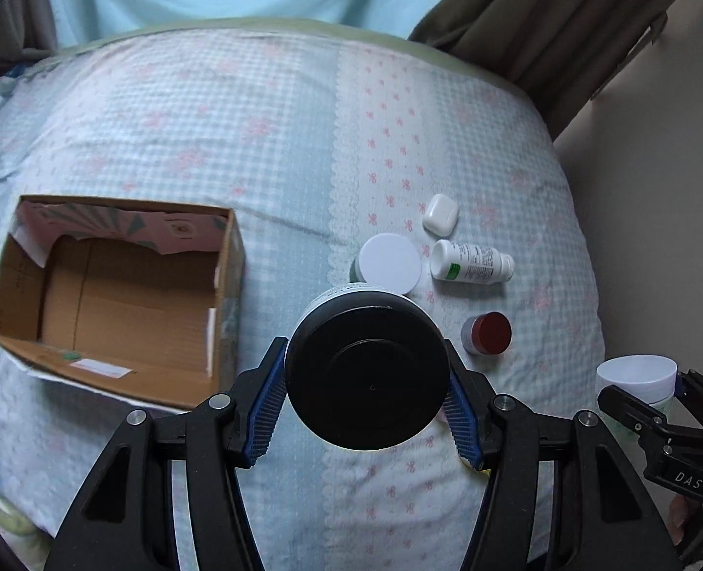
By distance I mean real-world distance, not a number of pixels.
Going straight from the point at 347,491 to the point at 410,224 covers 33.8 cm.
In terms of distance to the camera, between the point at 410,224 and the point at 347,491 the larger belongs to the point at 410,224.
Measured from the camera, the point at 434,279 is 37.0 cm away.
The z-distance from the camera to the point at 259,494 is 26.1 cm.
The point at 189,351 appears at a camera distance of 28.4 cm.
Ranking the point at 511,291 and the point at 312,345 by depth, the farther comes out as the point at 511,291.
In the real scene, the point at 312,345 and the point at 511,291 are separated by 38.8 cm, point to point.
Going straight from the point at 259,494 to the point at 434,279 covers 33.5 cm.
